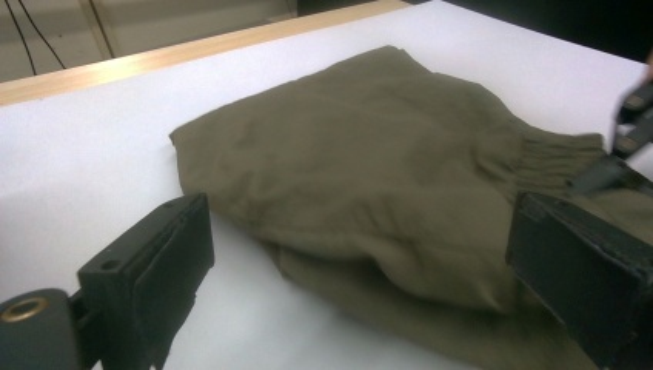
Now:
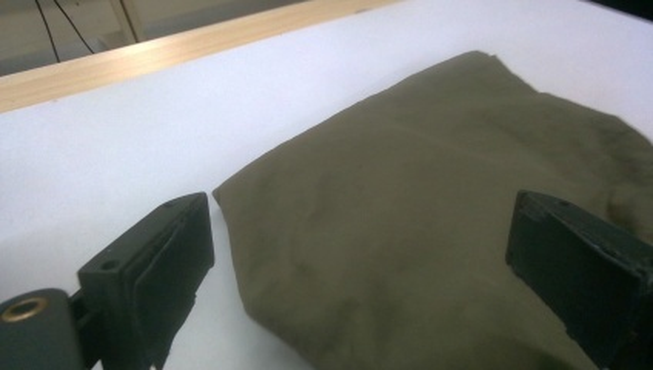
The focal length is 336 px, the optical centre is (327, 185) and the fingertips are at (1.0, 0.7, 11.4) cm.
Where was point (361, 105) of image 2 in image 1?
[293, 83]
